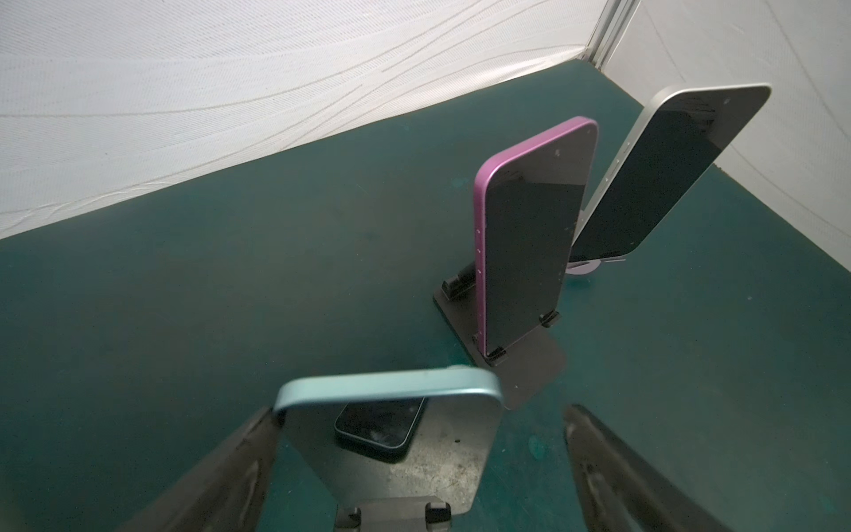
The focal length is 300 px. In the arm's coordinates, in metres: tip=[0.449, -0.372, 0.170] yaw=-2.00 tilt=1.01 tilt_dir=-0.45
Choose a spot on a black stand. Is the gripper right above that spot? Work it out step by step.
Black stand: pixel (527, 366)
Where the gripper would land: (417, 427)
Error right in the picture ≈ 0.098 m
Error up in the picture ≈ 0.048 m
Picture right, in the arm's axes = (cos(yaw), sin(yaw)) = (cos(-2.00), sin(-2.00)) = (-0.416, -0.909)
Picture up, in the arm's axes = (-sin(yaw), cos(yaw)) = (0.909, -0.416)
Move = error right × picture right + error up × picture up = 0.098 × (-0.416, -0.909) + 0.048 × (0.909, -0.416) = (0.003, -0.109) m
Goal = tip + move = (0.449, -0.372) + (0.003, -0.109) = (0.452, -0.481) m
Length of the move = √(0.003² + (-0.109)²) = 0.109 m
Lined up (within 0.02 m)? 0.109 ≥ 0.02, so no
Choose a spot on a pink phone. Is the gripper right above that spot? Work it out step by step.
Pink phone: pixel (530, 181)
Where the gripper would land: (417, 427)
Error right in the picture ≈ 0.052 m
Error up in the picture ≈ 0.091 m
Picture right, in the arm's axes = (cos(yaw), sin(yaw)) = (cos(-2.00), sin(-2.00)) = (-0.416, -0.909)
Picture up, in the arm's axes = (-sin(yaw), cos(yaw)) = (0.909, -0.416)
Move = error right × picture right + error up × picture up = 0.052 × (-0.416, -0.909) + 0.091 × (0.909, -0.416) = (0.061, -0.085) m
Goal = tip + move = (0.449, -0.372) + (0.061, -0.085) = (0.510, -0.457) m
Length of the move = √(0.061² + (-0.085)²) = 0.105 m
Lined up (within 0.02 m)? 0.105 ≥ 0.02, so no
